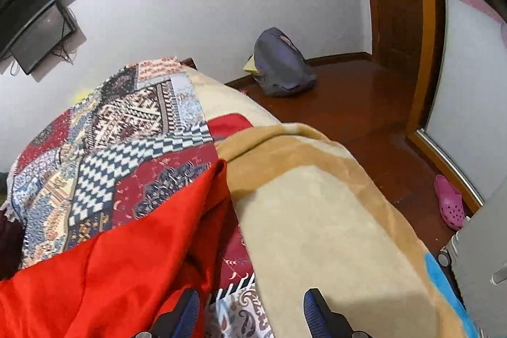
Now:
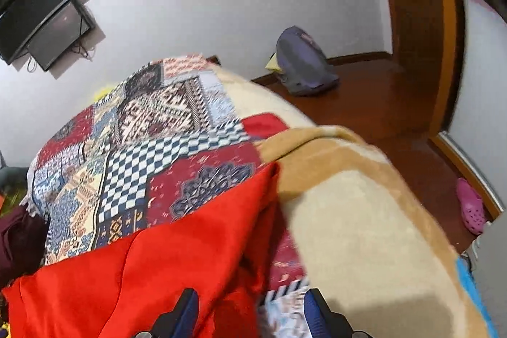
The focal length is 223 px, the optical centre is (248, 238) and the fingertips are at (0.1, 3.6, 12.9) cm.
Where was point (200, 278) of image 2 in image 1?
[152, 278]
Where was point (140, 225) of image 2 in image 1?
[106, 227]
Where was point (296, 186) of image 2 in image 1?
[249, 183]
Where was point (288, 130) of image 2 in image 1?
[248, 129]
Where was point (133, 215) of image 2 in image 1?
[99, 218]
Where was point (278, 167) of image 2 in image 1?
[224, 165]
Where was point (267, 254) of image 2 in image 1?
[217, 252]
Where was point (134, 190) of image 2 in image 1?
[102, 194]
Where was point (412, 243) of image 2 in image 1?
[373, 239]
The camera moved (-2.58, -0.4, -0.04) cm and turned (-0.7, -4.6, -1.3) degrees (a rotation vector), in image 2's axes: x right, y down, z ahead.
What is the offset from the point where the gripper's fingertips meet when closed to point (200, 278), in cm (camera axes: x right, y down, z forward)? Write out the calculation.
In image 1: (152, 278)
Lens distortion: too large to triangulate
Depth by eye ≈ 15.8 cm
Right of the camera = (x - centre x) * depth / focal length = (200 - 248) * 15.8 / 223 = -3.4 cm
Down from the camera = (y - centre y) * depth / focal length = (278 - 238) * 15.8 / 223 = 2.8 cm
Offset = (right, down, depth) - fingertips = (-3.4, 2.8, 15.8) - (0.1, 3.6, 12.9) = (-3.5, -0.8, 2.9) cm
If I closed now, would that point be between the fingertips? no
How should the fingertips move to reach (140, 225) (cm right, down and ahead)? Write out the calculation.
In image 1: (106, 227)
Lens distortion: too large to triangulate
Depth by eye ≈ 25.9 cm
Right of the camera ≈ -13.7 cm
Down from the camera ≈ -1.6 cm
Offset = (right, down, depth) - fingertips = (-13.7, -1.6, 25.9) - (0.1, 3.6, 12.9) = (-13.8, -5.2, 13.0) cm
If I closed now, would that point be between the fingertips? no
